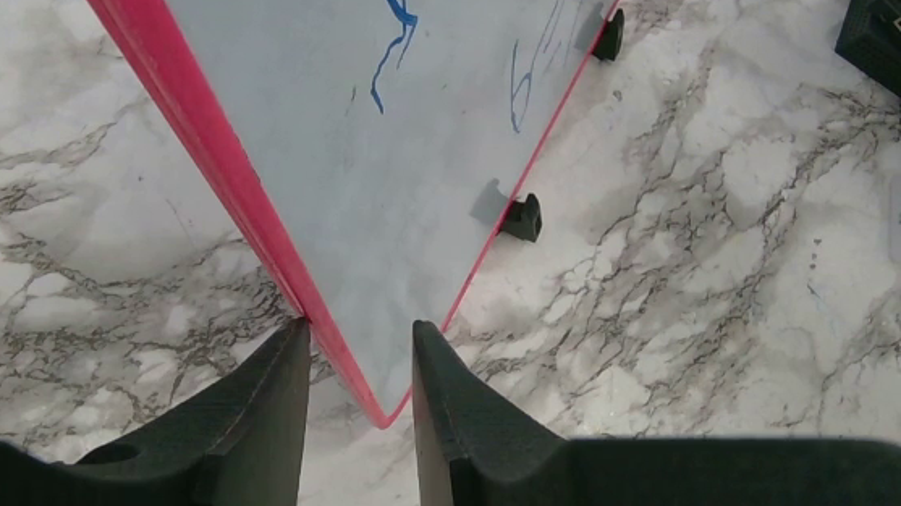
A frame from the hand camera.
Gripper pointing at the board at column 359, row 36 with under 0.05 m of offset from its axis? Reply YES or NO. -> NO
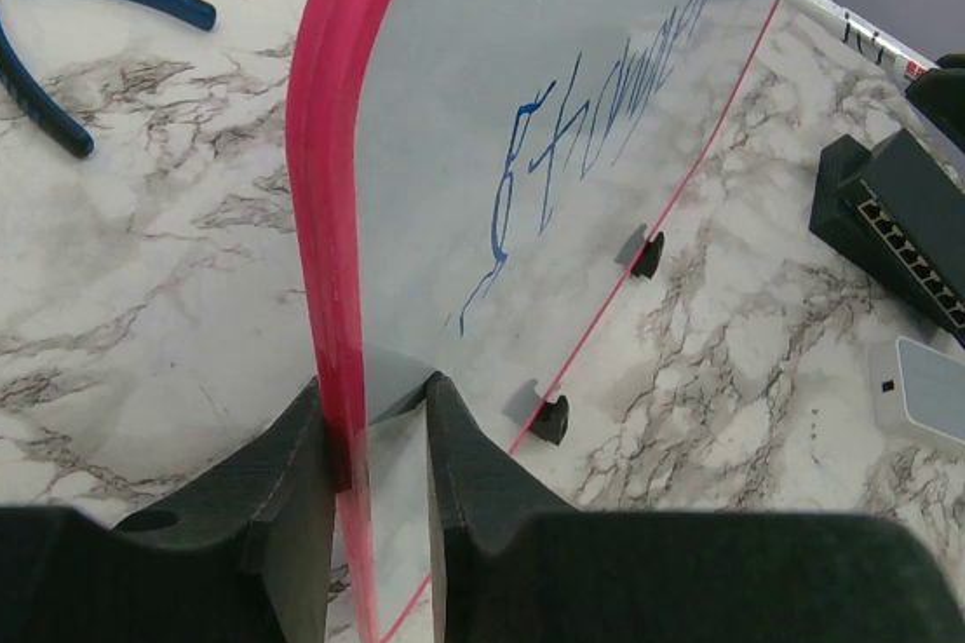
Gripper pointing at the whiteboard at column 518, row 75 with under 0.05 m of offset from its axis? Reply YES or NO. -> NO
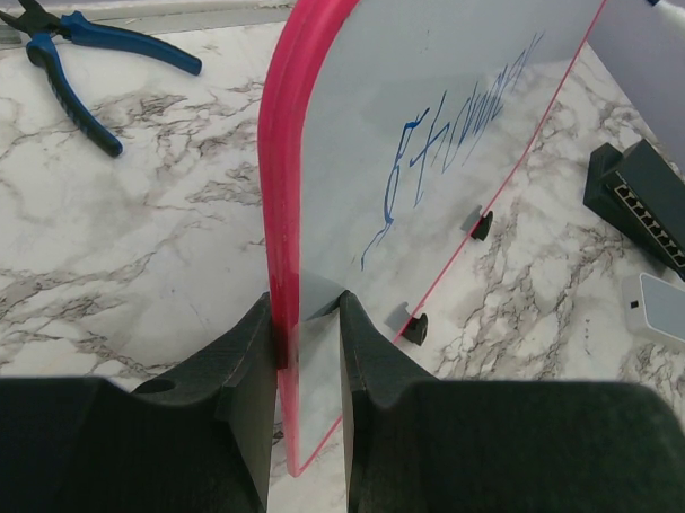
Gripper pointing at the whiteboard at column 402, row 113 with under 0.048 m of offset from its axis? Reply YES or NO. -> NO
